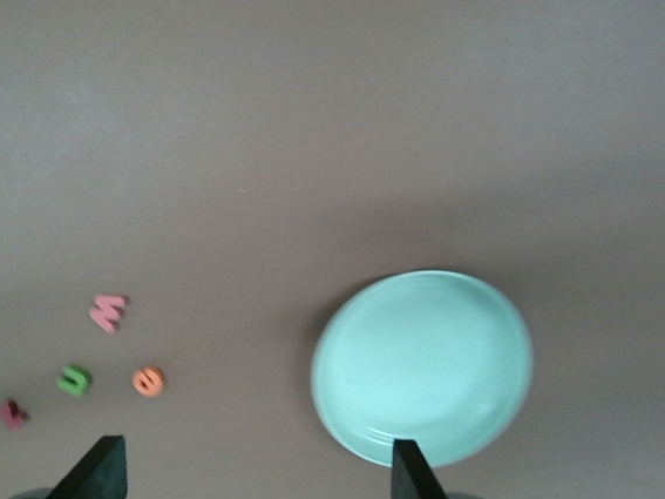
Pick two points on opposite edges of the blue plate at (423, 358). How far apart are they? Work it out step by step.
Physical size ≈ 20.1 cm
Edges: (312, 368), (530, 368)
Apparent size = 530 − 312 = 218 px
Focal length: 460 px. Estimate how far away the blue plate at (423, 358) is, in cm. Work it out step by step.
Depth = focal length × physical size ÷ apparent size = 460 × 20.1 ÷ 218 = 42.4 cm
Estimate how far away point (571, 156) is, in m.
0.389
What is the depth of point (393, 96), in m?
0.372
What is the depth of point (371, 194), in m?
0.393
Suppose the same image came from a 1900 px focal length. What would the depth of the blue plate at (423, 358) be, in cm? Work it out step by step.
Depth = focal length × physical size ÷ apparent size = 1900 × 20.1 ÷ 218 = 175.2 cm
